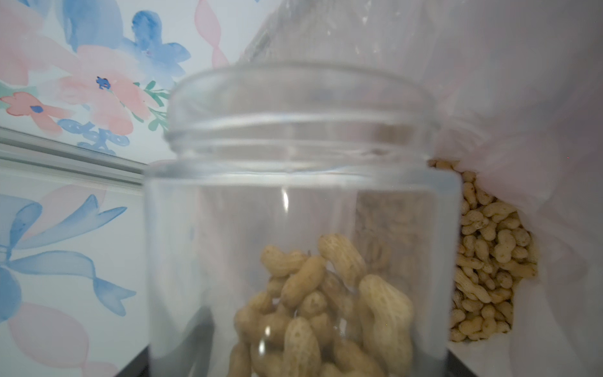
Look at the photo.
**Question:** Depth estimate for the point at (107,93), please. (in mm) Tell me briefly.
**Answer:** The point at (107,93) sits about 270 mm away.

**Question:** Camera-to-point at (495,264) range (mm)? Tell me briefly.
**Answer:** 255 mm, roughly.

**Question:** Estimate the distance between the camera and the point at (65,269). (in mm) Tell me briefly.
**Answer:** It's 265 mm away.

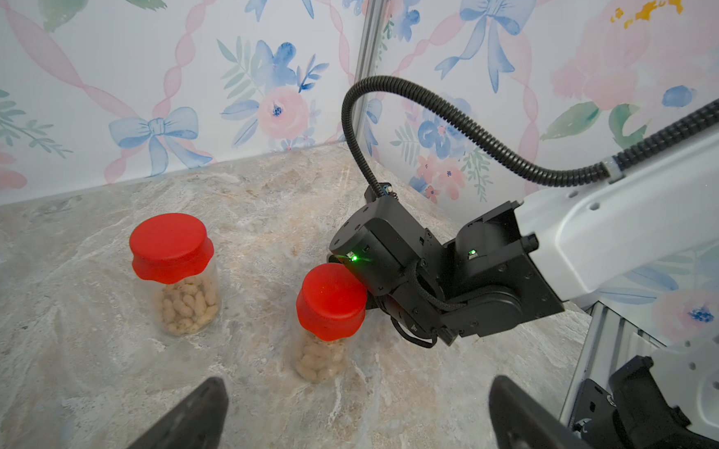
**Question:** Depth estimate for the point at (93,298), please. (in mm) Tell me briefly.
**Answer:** The point at (93,298) sits about 337 mm away.

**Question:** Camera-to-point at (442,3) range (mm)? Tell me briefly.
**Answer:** 585 mm, roughly.

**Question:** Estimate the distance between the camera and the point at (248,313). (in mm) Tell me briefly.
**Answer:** It's 366 mm away.

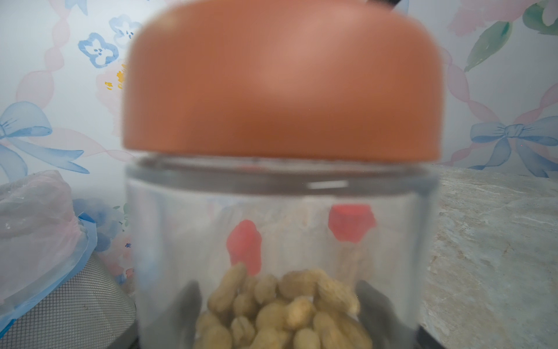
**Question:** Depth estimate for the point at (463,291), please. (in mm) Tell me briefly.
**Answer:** The point at (463,291) sits about 276 mm away.

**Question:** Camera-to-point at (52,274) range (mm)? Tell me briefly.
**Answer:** 233 mm, roughly.

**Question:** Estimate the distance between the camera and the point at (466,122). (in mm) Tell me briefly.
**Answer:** It's 489 mm away.

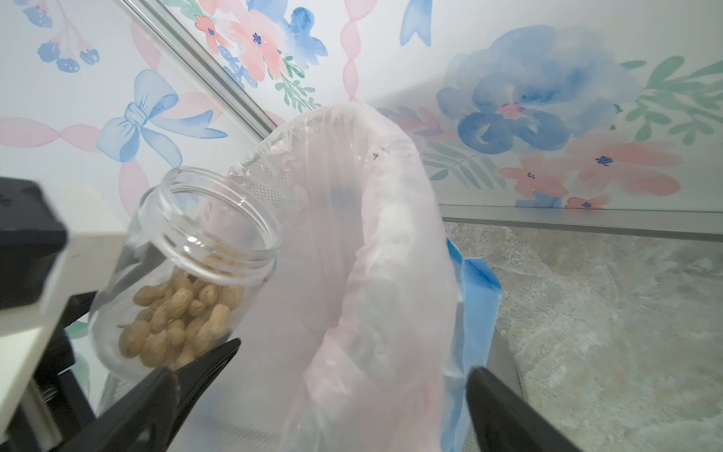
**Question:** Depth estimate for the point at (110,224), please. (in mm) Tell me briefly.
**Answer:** The point at (110,224) sits about 97 mm away.

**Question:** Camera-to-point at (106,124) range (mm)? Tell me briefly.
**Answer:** 386 mm, roughly.

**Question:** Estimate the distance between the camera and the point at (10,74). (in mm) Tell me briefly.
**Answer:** It's 313 mm away.

